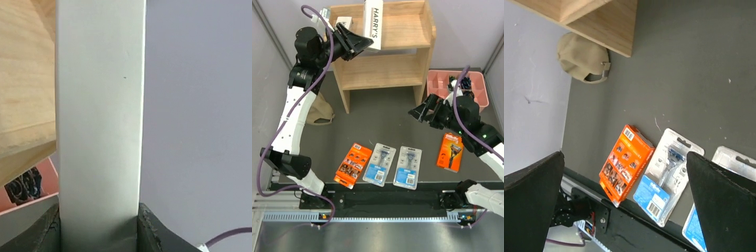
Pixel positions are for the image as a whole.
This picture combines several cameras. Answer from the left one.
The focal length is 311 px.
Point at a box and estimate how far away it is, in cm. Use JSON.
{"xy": [101, 113], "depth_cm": 11.5}
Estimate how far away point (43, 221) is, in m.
0.115
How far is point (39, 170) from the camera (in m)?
0.830
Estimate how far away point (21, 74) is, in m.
0.267
